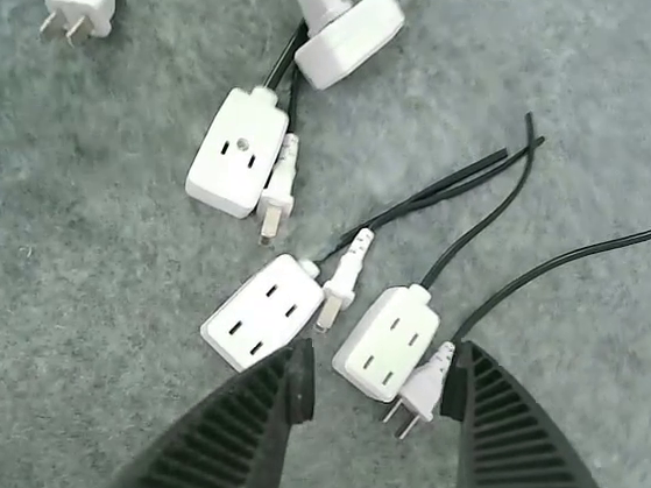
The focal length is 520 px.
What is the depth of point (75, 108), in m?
0.216
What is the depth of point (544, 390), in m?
0.288
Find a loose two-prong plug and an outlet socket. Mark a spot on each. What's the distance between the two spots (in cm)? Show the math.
Loose two-prong plug: pixel (420, 390), depth ≈ 24.6 cm
Outlet socket: pixel (384, 340), depth ≈ 23.4 cm
Gap in the image plane ≈ 3.0 cm
Depth gap = 24.6 − 23.4 = 1.2 cm
Total distance = √(gap in the image plane² + depth gap²) = √(3.0² + 1.2²) = 3.2 cm
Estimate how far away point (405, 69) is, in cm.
27.4
